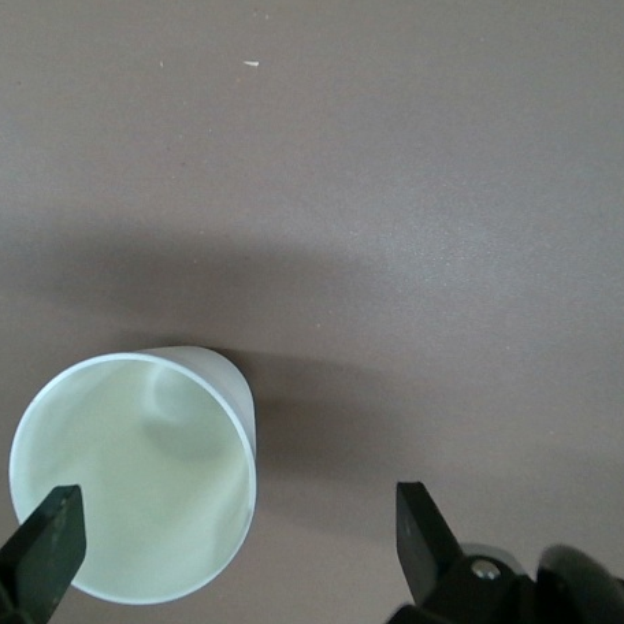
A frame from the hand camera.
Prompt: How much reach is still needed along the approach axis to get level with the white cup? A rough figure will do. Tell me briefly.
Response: 7 cm.

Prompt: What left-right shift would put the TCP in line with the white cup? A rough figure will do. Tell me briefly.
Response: 4 cm left, more or less.

